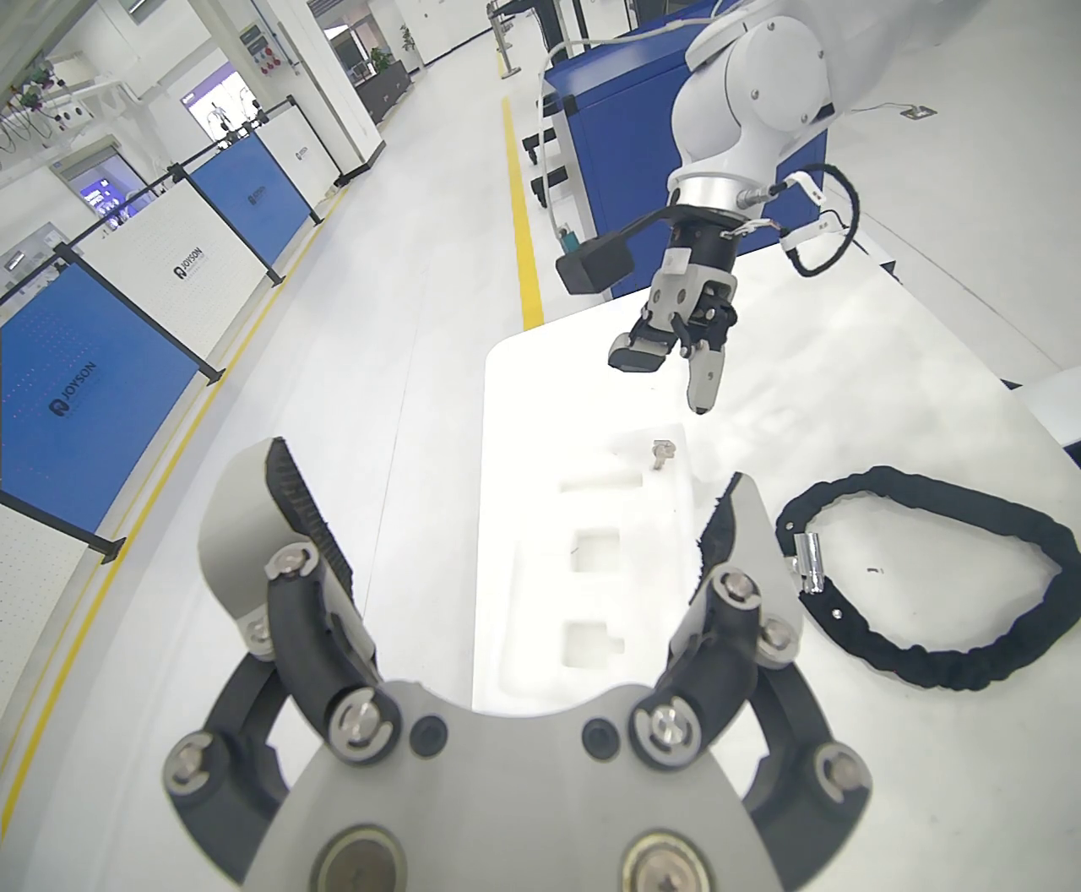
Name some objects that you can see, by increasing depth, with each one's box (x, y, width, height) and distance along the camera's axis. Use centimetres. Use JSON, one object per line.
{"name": "blue tool cabinet", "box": [546, 2, 280, 294], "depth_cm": 89.2}
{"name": "white partition panel", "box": [80, 182, 186, 174], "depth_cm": 286.5}
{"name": "blue partition panel", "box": [191, 137, 118, 127], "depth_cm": 362.7}
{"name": "white partition panel", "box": [256, 106, 84, 101], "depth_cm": 432.8}

